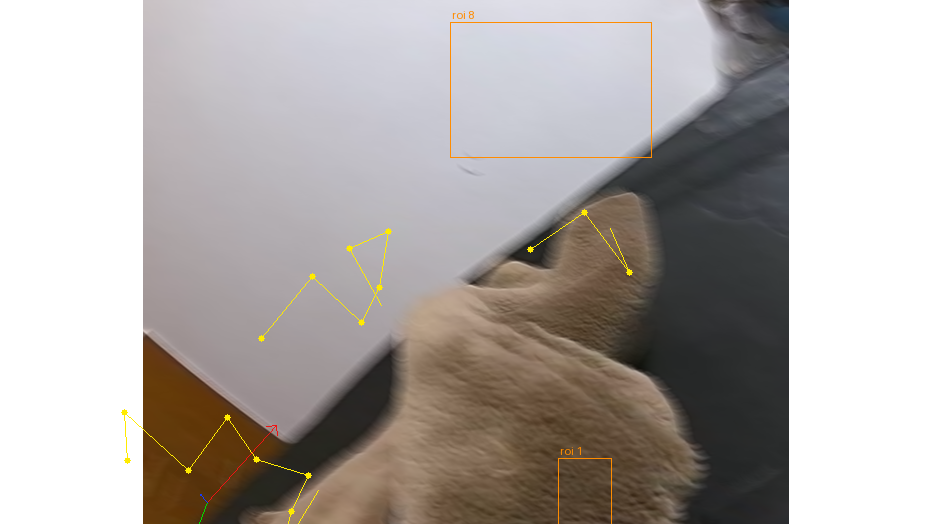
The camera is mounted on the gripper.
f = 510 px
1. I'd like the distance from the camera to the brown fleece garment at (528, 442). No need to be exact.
approximately 0.09 m
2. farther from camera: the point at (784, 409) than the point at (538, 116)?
no
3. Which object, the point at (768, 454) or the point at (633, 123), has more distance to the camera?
the point at (633, 123)
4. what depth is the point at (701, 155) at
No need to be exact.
approximately 0.36 m
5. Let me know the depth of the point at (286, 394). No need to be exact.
approximately 1.82 m
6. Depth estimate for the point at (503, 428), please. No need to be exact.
approximately 0.09 m
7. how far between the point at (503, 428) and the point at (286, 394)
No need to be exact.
approximately 1.92 m
